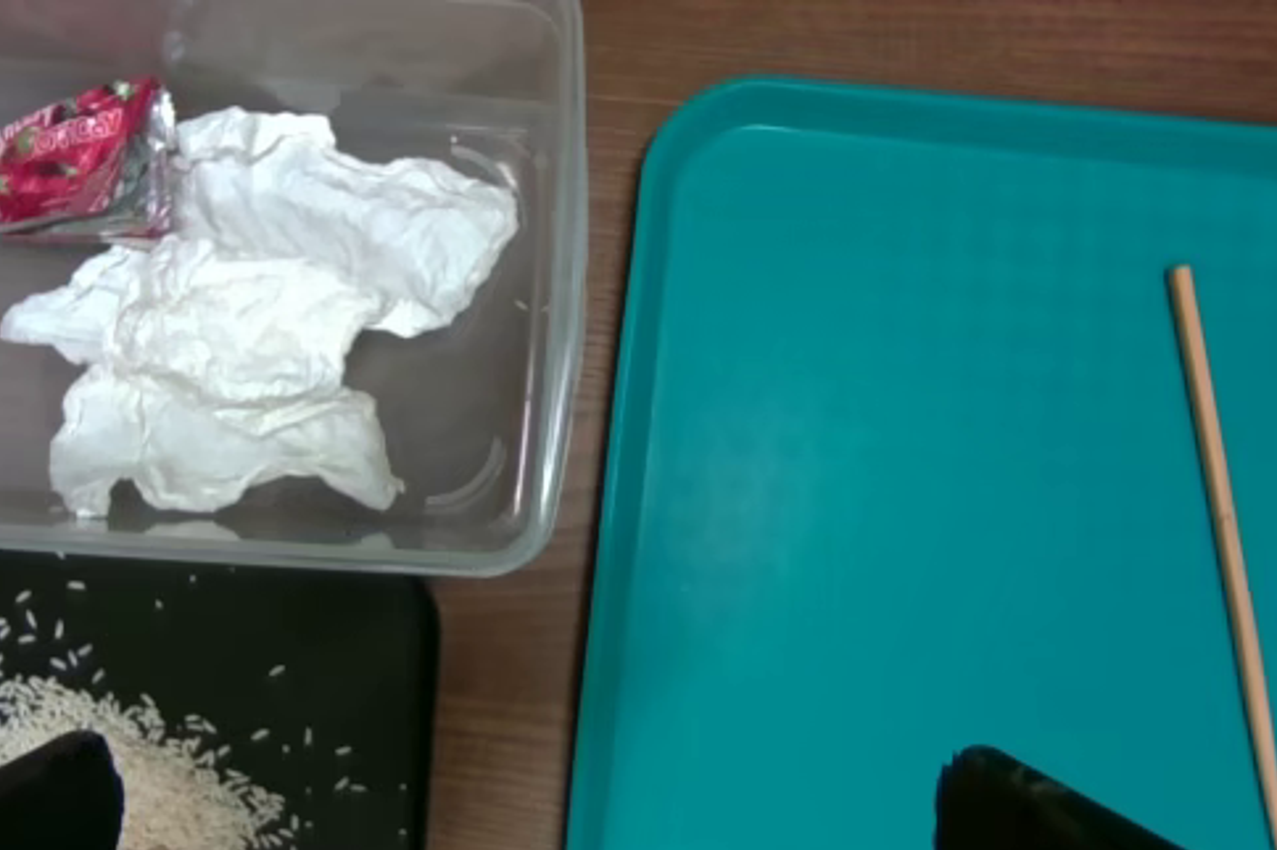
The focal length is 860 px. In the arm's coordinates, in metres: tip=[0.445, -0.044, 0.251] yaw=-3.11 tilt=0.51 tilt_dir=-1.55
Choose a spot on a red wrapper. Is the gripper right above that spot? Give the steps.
Red wrapper: at (59, 180)
Where the gripper would land: (526, 594)
Offset right in the picture ~ -0.176 m
Offset up in the picture ~ 0.155 m
Picture right, in the arm's axes = (cos(yaw), sin(yaw)) = (cos(-3.11), sin(-3.11)) = (-1.000, -0.032)
Picture up, in the arm's axes = (-sin(yaw), cos(yaw)) = (0.032, -1.000)
Move = offset right * picture right + offset up * picture up = -0.176 * (-1.000, -0.032) + 0.155 * (0.032, -1.000) = (0.181, -0.149) m
Goal = tip + move = (0.445, -0.044) + (0.181, -0.149) = (0.626, -0.193) m
Distance to move = sqrt(0.181**2 + (-0.149)**2) = 0.234 m
Lined up (within 0.02 m)? 0.234 >= 0.02, so no
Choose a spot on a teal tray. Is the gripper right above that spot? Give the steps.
Teal tray: at (908, 582)
Where the gripper would land: (526, 594)
Offset right in the picture ~ 0.155 m
Offset up in the picture ~ 0.006 m
Picture right, in the arm's axes = (cos(yaw), sin(yaw)) = (cos(-3.11), sin(-3.11)) = (-1.000, -0.032)
Picture up, in the arm's axes = (-sin(yaw), cos(yaw)) = (0.032, -1.000)
Move = offset right * picture right + offset up * picture up = 0.155 * (-1.000, -0.032) + 0.006 * (0.032, -1.000) = (-0.155, -0.011) m
Goal = tip + move = (0.445, -0.044) + (-0.155, -0.011) = (0.290, -0.055) m
Distance to move = sqrt((-0.155)**2 + (-0.011)**2) = 0.155 m
Lined up (within 0.02 m)? 0.155 >= 0.02, so no
